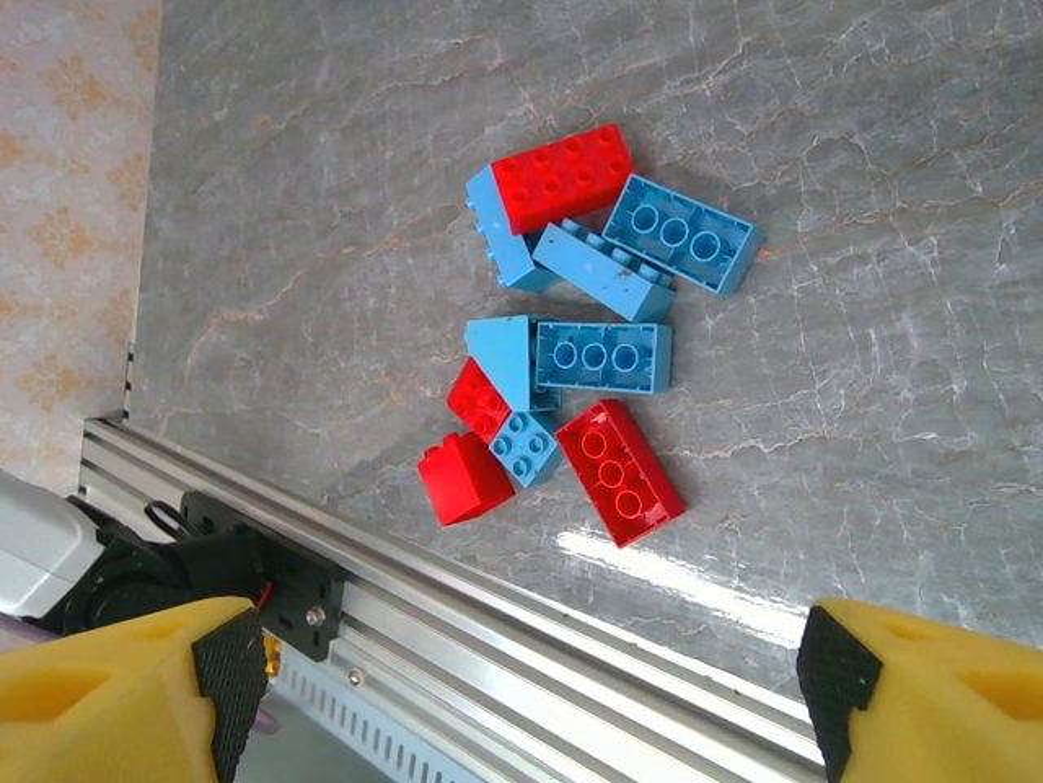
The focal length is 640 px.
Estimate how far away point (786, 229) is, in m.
0.28
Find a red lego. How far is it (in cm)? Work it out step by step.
Position in the image: (571, 178)
Endpoints: (502, 200), (629, 159)
Size in pixels = sqrt((629 - 502)**2 + (200 - 159)**2) = 133 px
Actual size ~ 6.2 cm
Depth = focal length * actual size / size in pixels = 640 * 6.2 / 133 = 29.8 cm
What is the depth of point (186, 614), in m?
0.08
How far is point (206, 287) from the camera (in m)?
0.53
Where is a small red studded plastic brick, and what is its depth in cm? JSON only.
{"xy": [476, 400], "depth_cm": 34.7}
